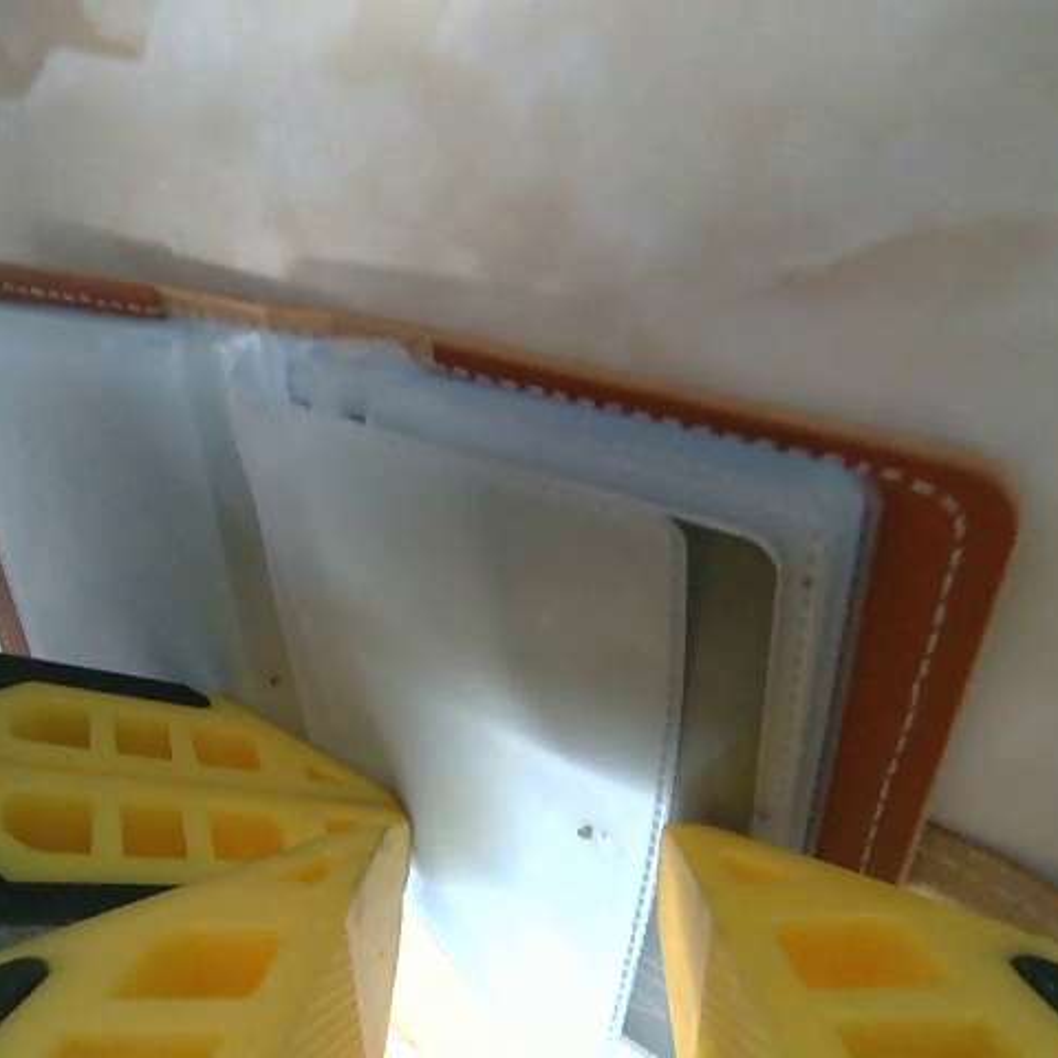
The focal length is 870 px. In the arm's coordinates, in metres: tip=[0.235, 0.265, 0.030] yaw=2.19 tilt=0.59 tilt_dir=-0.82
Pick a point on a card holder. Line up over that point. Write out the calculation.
Card holder: at (926, 591)
Where the gripper would land: (590, 791)
Gap right in the image: about 0.030 m
Gap up in the image: about 0.037 m
Image right, in the arm's axes = (cos(yaw), sin(yaw)) = (cos(2.19), sin(2.19)) = (-0.580, 0.814)
Image up, in the arm's axes = (-sin(yaw), cos(yaw)) = (-0.814, -0.580)
Move = gap right * image right + gap up * image up = 0.030 * (-0.580, 0.814) + 0.037 * (-0.814, -0.580) = (-0.048, 0.003) m
New position = tip + move = (0.235, 0.265) + (-0.048, 0.003) = (0.187, 0.268) m
Length of the move = sqrt((-0.048)^2 + 0.003^2) = 0.048 m
Lined up already (within 0.02 m)? 0.048 >= 0.02, so no
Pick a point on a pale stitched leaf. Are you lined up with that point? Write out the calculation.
Pale stitched leaf: at (481, 640)
Where the gripper would land: (590, 791)
Gap right in the image: about -0.014 m
Gap up in the image: about 0.016 m
Image right, in the arm's axes = (cos(yaw), sin(yaw)) = (cos(2.19), sin(2.19)) = (-0.580, 0.814)
Image up, in the arm's axes = (-sin(yaw), cos(yaw)) = (-0.814, -0.580)
Move = gap right * image right + gap up * image up = -0.014 * (-0.580, 0.814) + 0.016 * (-0.814, -0.580) = (-0.005, -0.021) m
New position = tip + move = (0.235, 0.265) + (-0.005, -0.021) = (0.230, 0.244) m
Length of the move = sqrt((-0.005)^2 + (-0.021)^2) = 0.022 m
Lined up (within 0.02 m)? 0.022 >= 0.02, so no
